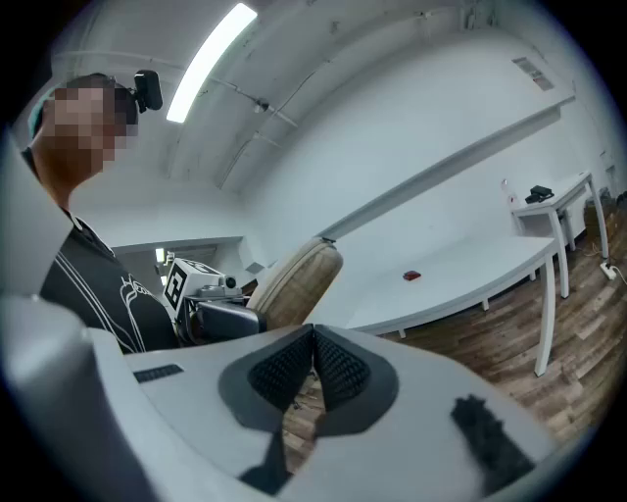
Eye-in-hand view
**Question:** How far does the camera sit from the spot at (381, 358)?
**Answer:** ~6 cm.

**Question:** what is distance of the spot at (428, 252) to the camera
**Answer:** ~121 cm.

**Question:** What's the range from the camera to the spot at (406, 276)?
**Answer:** ~90 cm.

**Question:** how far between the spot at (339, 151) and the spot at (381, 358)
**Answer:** ~176 cm.

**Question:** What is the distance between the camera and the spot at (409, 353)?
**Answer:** ~6 cm.

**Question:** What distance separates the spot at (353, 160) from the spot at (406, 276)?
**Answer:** ~120 cm.

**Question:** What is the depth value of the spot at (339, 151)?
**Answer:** ~140 cm.

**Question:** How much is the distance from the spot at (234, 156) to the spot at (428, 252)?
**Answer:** ~263 cm.

